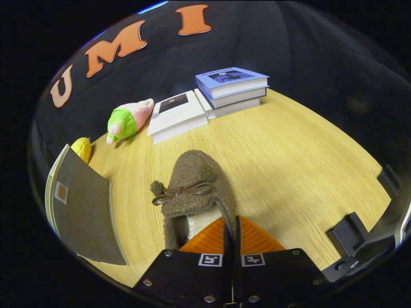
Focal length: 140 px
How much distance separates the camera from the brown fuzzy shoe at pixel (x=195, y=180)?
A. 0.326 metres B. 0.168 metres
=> B
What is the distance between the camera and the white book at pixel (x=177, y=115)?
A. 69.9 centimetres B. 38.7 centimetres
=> B
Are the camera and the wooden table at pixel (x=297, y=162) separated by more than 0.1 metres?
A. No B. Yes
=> B
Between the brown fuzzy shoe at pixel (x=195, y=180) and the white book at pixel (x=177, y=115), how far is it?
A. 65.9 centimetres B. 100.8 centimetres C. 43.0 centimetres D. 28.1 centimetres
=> D
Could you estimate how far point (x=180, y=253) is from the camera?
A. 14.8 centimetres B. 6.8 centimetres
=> B
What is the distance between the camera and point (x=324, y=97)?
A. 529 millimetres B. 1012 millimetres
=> A
